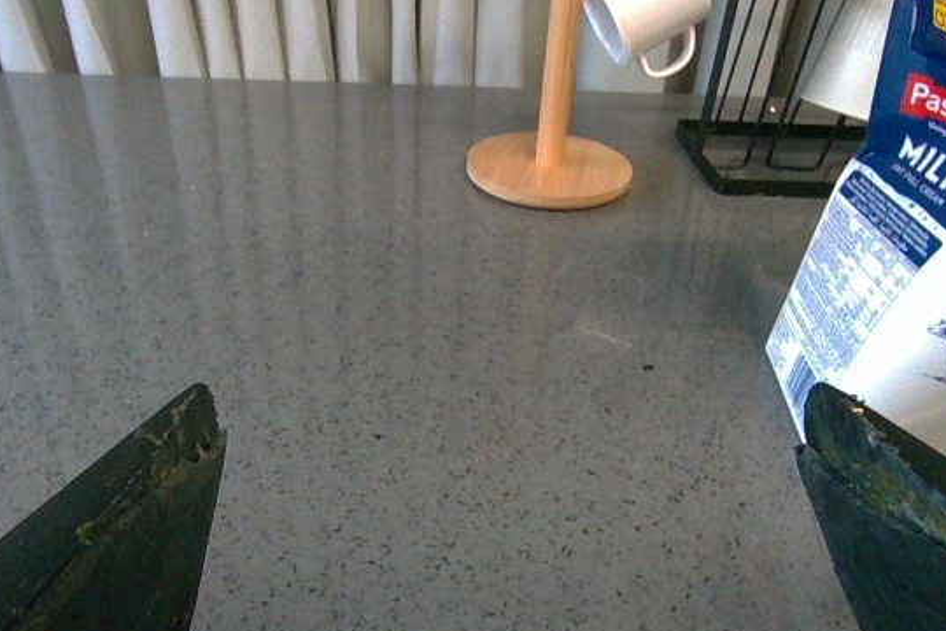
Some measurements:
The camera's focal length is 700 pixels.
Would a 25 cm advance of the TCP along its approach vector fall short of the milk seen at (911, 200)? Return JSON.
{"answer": false}

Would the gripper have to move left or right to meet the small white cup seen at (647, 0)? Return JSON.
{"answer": "right"}

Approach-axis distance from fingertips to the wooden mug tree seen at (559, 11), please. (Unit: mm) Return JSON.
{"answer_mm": 410}

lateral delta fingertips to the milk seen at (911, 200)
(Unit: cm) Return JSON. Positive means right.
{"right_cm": 17}

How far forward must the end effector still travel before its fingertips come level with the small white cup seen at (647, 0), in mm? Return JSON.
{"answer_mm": 395}

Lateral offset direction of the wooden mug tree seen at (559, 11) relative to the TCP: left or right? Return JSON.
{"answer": "right"}

